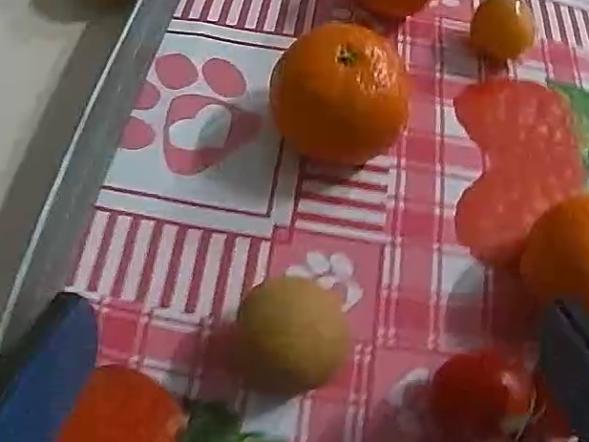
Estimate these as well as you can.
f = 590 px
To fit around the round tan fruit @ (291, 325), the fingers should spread 25 millimetres.
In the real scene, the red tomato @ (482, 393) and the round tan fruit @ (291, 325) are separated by 45 millimetres, point to point.
